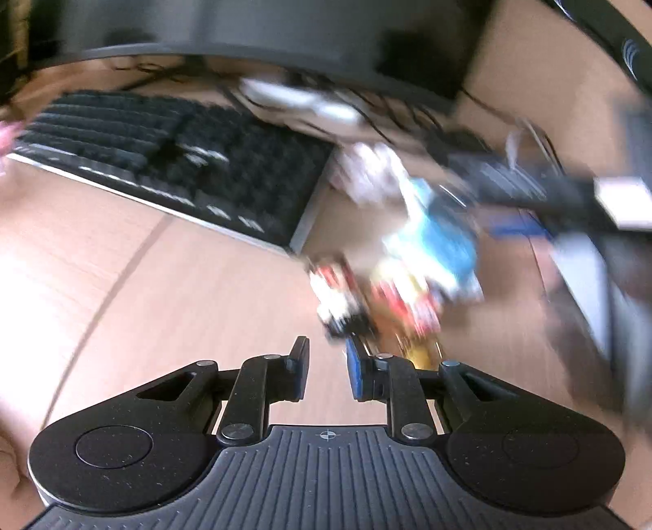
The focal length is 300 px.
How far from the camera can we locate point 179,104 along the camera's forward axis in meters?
0.240

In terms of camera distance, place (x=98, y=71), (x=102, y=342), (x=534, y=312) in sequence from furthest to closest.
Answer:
1. (x=98, y=71)
2. (x=534, y=312)
3. (x=102, y=342)

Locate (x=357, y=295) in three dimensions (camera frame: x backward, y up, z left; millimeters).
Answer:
(-202, -17, -22)

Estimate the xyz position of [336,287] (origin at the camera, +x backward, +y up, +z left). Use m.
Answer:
(-0.202, -0.012, -0.008)

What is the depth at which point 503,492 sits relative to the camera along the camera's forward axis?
3.6 cm

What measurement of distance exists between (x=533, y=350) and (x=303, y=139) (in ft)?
0.952

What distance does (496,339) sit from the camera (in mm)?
230

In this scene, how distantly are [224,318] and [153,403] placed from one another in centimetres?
13.1

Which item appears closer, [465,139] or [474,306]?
[474,306]

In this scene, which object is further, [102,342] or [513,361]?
[513,361]

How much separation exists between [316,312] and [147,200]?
156mm

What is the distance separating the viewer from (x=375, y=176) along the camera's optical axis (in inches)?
10.81

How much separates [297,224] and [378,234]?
0.088 m

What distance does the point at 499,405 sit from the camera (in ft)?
0.205

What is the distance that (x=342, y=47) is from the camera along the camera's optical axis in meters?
0.230

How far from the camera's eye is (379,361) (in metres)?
0.101

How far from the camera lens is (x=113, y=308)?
172 millimetres

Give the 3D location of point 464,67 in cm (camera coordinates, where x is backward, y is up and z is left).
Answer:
(-21.6, 18.8, -13.1)

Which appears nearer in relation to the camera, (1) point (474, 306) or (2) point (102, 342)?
(2) point (102, 342)

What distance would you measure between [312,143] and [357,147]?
51 millimetres

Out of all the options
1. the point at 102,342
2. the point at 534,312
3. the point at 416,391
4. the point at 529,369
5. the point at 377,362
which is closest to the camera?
the point at 416,391

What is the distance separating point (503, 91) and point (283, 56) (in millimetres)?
307

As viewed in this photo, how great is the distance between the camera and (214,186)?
0.668 ft
